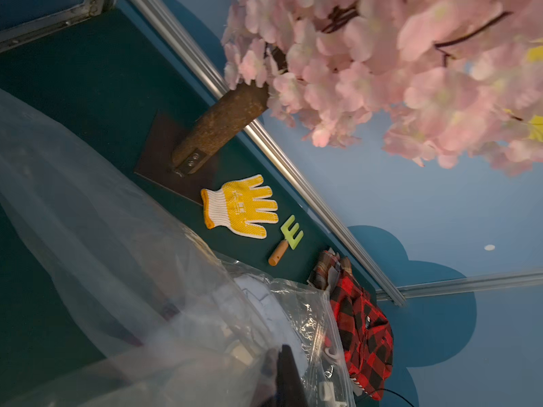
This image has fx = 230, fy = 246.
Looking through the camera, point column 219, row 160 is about 20 inches away.
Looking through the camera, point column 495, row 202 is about 21 inches away.
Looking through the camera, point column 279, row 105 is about 11 inches away.
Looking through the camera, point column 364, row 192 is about 25 inches away.
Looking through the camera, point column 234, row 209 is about 20 inches away.
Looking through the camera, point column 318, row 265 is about 25 inches away.
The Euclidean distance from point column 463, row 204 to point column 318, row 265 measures 16 inches.
